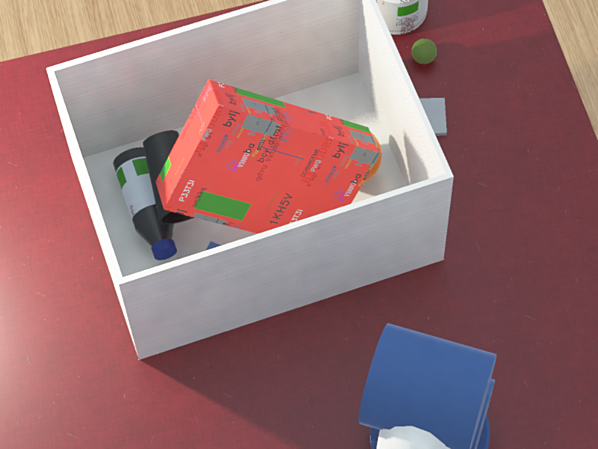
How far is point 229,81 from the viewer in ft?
7.27

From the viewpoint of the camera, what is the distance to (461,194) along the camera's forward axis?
222.4 centimetres

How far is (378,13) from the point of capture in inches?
82.21

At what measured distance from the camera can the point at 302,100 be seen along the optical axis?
7.507ft

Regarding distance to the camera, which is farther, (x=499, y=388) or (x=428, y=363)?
(x=499, y=388)

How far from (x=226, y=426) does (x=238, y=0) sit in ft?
3.90

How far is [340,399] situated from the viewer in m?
2.10

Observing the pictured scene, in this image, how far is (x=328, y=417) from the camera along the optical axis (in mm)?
2092

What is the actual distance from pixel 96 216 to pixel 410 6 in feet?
1.82

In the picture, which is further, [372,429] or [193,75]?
[193,75]

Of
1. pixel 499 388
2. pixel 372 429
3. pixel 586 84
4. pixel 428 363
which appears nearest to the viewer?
pixel 428 363

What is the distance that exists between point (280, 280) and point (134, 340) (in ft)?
0.62

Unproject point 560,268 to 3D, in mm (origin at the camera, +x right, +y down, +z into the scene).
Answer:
(327, 55, 2174)

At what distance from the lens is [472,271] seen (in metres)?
2.17

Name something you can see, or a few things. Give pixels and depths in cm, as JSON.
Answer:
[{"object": "ball", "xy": [424, 51], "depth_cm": 228.6}, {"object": "box", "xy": [262, 162], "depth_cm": 205.6}]

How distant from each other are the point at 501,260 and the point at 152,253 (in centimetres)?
43.6

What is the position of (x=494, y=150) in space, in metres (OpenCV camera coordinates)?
(0.253, -0.096, 2.252)

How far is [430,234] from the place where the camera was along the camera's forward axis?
2.10 metres
